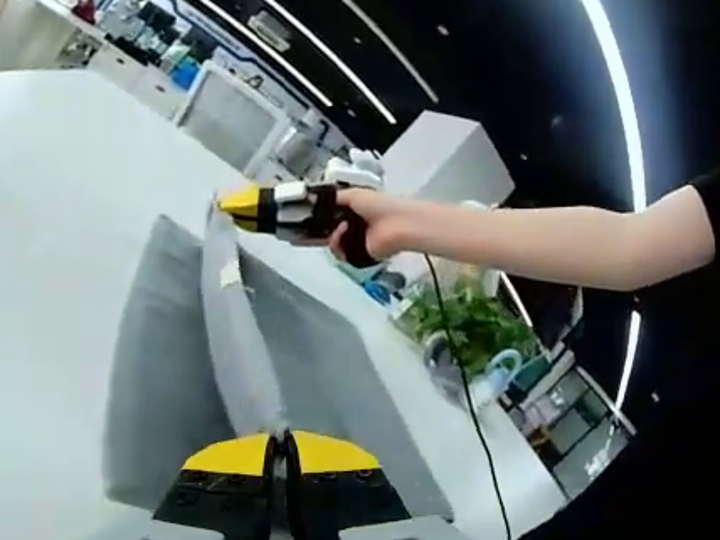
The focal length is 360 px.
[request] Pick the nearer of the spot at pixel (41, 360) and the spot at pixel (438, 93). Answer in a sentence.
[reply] The spot at pixel (41, 360) is closer.
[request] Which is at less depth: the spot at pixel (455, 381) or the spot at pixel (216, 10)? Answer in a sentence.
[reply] The nearer one is the spot at pixel (455, 381).
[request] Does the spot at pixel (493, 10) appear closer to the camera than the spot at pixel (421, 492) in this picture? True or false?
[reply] False.
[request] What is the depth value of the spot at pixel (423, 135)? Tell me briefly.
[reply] Close to 13.3 feet.
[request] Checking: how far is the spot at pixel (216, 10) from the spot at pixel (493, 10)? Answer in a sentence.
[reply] It's about 15.3 feet.
